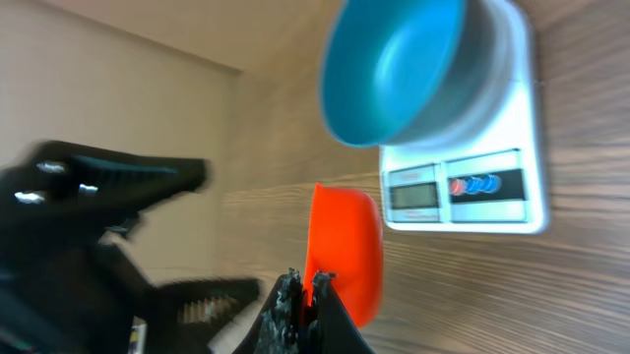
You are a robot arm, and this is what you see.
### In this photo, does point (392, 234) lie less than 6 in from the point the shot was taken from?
No

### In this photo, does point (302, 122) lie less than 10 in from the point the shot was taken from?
No

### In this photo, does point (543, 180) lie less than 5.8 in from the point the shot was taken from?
No

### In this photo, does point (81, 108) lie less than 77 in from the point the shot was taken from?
Yes

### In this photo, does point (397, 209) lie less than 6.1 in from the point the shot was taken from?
No

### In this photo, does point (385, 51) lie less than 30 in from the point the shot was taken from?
Yes

